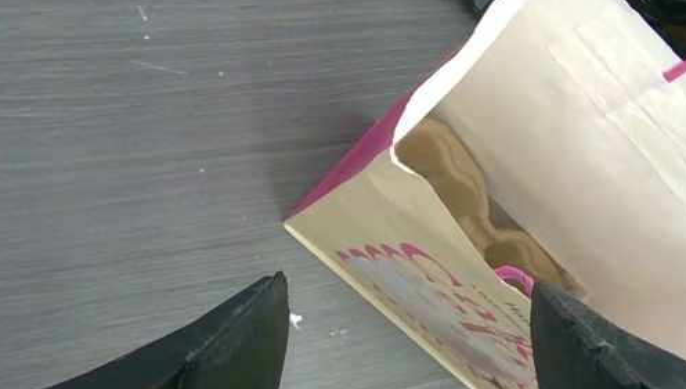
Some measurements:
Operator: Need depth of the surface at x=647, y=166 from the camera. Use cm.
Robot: 27.2 cm
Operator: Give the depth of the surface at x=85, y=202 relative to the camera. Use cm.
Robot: 43.5 cm
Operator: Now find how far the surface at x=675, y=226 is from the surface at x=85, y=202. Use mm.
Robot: 377 mm
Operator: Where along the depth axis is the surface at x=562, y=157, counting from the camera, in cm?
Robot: 32.1 cm
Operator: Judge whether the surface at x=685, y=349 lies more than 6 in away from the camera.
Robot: yes
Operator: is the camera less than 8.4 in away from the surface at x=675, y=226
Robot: no
